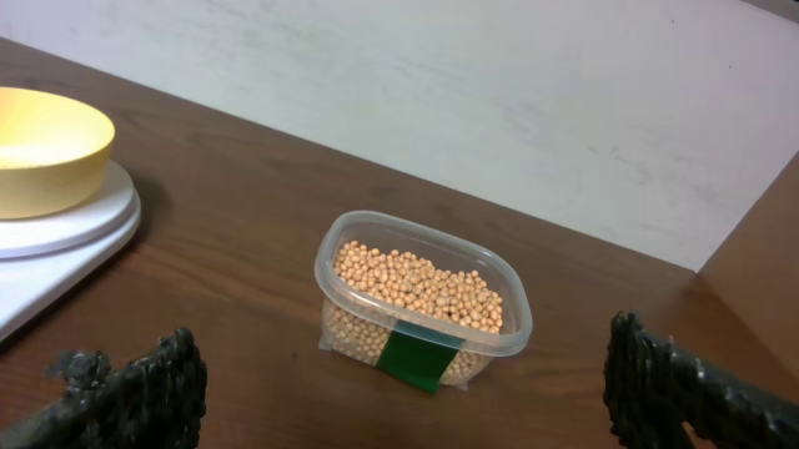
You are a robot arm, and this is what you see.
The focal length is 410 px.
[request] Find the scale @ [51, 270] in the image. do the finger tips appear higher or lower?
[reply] lower
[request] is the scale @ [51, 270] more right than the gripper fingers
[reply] no
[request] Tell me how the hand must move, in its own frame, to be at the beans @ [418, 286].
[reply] right by 0.6 in, then down by 3.8 in, then forward by 7.2 in
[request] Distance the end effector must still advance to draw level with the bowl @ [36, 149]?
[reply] 9.1 in
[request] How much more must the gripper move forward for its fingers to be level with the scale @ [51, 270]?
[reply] 5.8 in
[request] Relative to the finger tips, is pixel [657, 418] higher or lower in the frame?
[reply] lower
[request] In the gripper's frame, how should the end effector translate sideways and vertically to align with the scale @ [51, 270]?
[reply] left by 8.7 in, then down by 2.5 in
